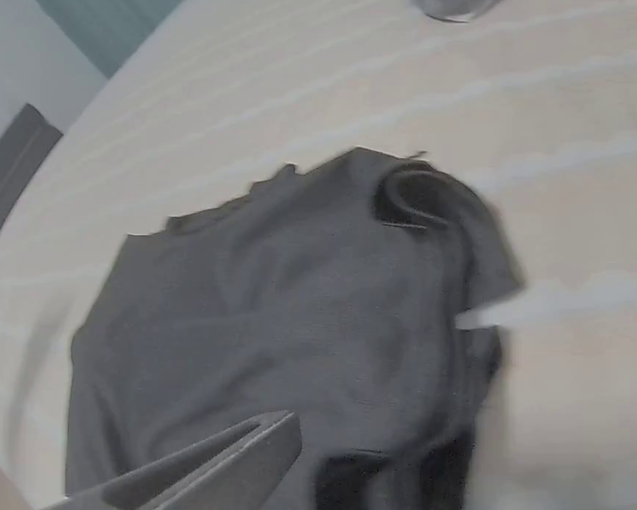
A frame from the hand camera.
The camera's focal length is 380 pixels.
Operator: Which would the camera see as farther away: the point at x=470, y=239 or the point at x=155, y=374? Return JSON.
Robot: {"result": "point at x=155, y=374"}
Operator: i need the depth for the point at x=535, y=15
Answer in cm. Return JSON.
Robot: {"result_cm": 23.3}
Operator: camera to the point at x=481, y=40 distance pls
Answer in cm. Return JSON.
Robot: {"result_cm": 24.9}
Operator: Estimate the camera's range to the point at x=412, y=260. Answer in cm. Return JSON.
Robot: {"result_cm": 17.4}
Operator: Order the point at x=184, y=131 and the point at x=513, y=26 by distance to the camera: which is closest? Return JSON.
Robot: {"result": "point at x=513, y=26"}
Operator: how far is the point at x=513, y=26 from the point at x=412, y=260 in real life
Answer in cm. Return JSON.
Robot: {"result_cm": 21.8}
